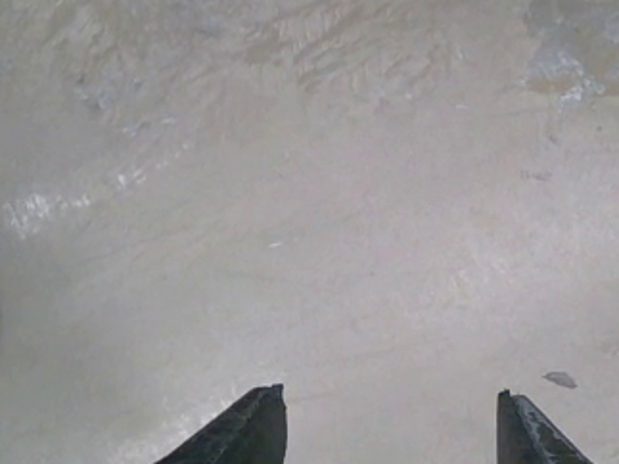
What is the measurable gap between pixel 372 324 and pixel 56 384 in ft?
0.457

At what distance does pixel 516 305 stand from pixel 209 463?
0.270 m

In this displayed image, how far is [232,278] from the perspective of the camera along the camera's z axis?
0.372 m

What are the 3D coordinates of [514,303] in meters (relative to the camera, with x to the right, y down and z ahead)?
(0.091, 0.032, 0.355)

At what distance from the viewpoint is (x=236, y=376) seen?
36.5 centimetres

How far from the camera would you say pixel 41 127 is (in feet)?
1.290

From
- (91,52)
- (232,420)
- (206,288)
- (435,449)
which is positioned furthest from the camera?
(91,52)

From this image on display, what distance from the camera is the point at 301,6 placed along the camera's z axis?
388 millimetres

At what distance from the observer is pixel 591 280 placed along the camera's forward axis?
0.352 m

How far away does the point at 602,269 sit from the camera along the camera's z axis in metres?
0.353

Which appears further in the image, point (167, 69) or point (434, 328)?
point (167, 69)

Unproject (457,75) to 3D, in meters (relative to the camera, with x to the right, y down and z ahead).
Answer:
(0.068, -0.071, 0.375)

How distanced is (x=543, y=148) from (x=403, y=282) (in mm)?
88

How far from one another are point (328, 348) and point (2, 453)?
0.480ft

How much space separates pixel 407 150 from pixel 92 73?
0.482 ft

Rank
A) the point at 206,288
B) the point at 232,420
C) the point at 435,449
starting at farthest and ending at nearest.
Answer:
the point at 206,288
the point at 435,449
the point at 232,420

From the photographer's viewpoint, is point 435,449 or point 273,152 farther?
point 273,152

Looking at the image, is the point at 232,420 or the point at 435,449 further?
the point at 435,449

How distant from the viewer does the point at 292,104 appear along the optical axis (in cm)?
38.1

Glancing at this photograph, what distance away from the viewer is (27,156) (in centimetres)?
39.2

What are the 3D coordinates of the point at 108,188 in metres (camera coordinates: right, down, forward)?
(-0.087, -0.019, 0.385)

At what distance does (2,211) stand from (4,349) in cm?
6.1

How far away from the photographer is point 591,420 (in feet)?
1.124
